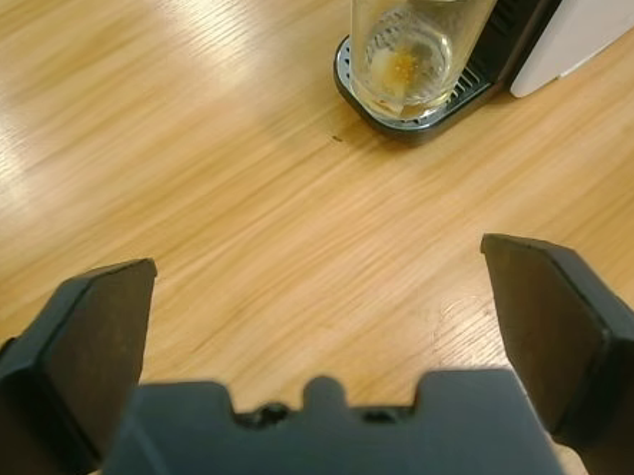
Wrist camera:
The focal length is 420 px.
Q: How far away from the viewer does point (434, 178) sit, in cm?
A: Looks like 28.3 cm.
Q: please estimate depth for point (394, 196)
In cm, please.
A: Looks like 27.8 cm.
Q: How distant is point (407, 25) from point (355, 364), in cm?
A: The distance is about 17.2 cm.
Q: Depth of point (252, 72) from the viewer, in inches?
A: It's 12.3 in away.
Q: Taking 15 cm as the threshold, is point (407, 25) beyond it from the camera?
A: yep
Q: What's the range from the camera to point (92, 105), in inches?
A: I'd say 11.9 in.
